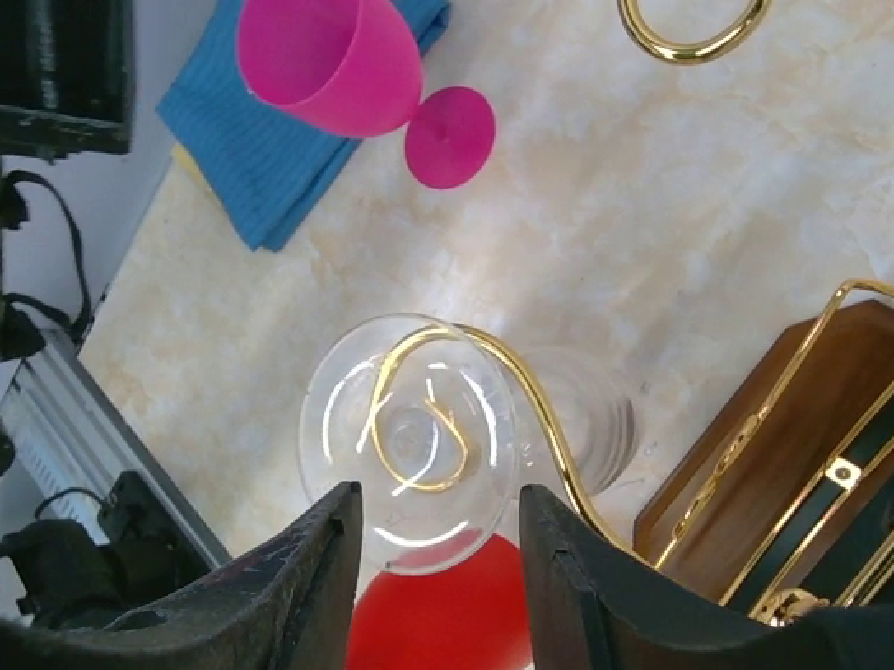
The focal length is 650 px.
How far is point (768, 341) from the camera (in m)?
0.374
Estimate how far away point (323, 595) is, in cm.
9.8
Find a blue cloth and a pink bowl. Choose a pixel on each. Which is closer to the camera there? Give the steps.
Blue cloth: at (269, 165), depth ≈ 51.8 cm
Pink bowl: at (310, 50), depth ≈ 36.4 cm
Compare the depths: 36.4 < 51.8
Closer to the camera: pink bowl
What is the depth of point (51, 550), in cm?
48.0
